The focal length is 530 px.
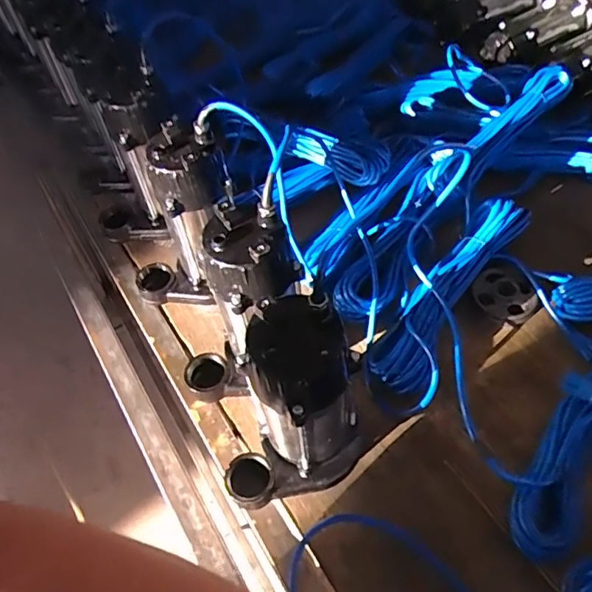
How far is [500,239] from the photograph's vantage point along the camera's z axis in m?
0.775

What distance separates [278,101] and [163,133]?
526 millimetres

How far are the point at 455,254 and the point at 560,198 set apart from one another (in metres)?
0.275

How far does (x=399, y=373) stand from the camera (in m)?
0.679

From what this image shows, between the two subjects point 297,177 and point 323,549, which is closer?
point 323,549

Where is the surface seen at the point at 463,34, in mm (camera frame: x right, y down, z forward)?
(369, -576, 1165)

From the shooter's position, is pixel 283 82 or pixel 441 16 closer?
pixel 283 82

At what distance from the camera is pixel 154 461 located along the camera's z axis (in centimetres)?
66.4

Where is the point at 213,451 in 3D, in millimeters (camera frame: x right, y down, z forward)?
(-103, 194, 661)

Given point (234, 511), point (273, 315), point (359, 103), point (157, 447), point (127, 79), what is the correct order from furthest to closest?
point (234, 511) → point (359, 103) → point (127, 79) → point (157, 447) → point (273, 315)

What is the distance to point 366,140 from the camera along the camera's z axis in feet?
3.193

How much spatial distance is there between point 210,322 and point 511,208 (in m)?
0.481

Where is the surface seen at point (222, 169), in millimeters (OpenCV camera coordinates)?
(-86, -148, 620)

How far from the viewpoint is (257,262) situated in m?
0.509

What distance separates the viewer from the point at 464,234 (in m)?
0.803

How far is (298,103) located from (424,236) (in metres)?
0.454

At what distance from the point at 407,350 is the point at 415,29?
2.909ft

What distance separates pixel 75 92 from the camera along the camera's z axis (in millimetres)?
938

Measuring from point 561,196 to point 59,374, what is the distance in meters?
1.657

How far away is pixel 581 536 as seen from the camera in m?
0.541

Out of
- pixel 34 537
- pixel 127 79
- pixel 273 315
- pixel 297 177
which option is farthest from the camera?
pixel 297 177

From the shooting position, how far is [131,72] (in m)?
0.731

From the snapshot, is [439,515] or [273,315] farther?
[439,515]
